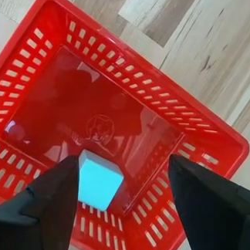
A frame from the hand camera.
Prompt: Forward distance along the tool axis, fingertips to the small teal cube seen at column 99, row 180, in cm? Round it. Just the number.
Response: 6

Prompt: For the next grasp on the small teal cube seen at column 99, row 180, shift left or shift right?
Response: left

